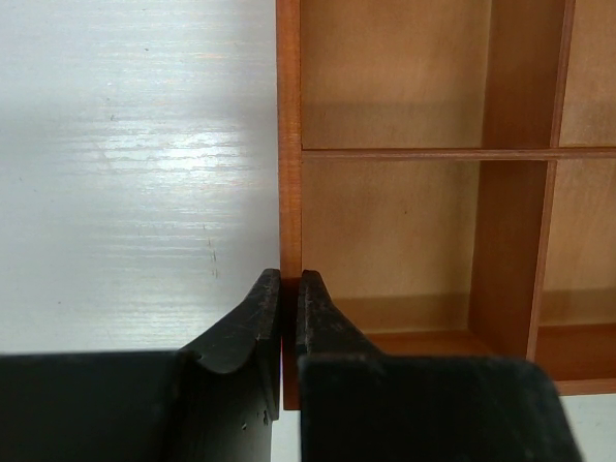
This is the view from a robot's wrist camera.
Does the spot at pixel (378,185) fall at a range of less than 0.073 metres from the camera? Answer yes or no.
No.
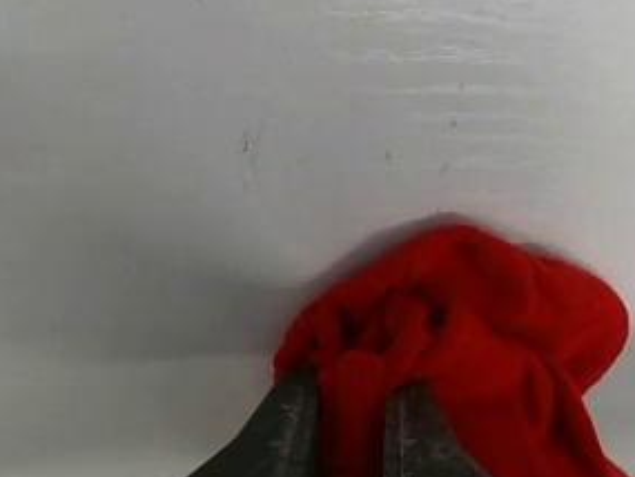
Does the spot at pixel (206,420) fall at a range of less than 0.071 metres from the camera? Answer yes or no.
No.
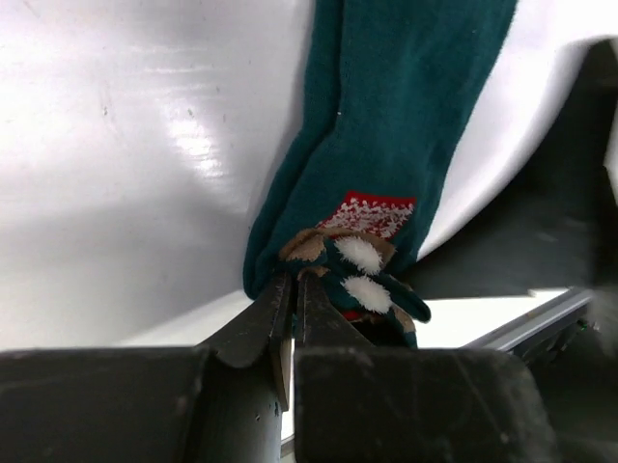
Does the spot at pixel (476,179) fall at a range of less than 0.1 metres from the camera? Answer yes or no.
No.
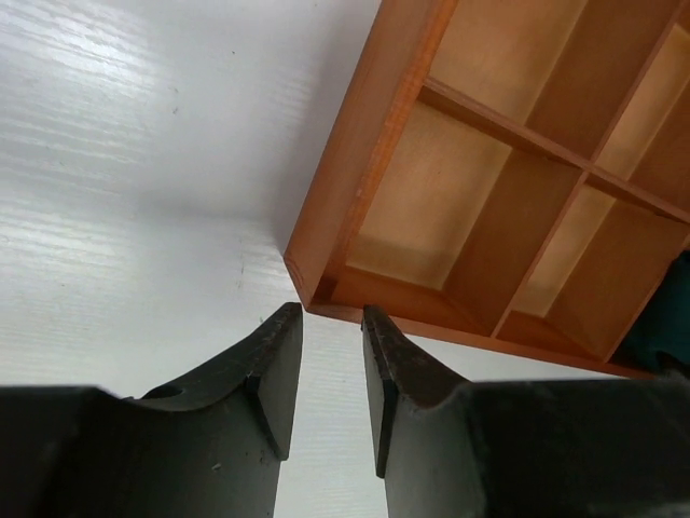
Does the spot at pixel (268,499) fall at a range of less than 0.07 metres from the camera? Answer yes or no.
No.
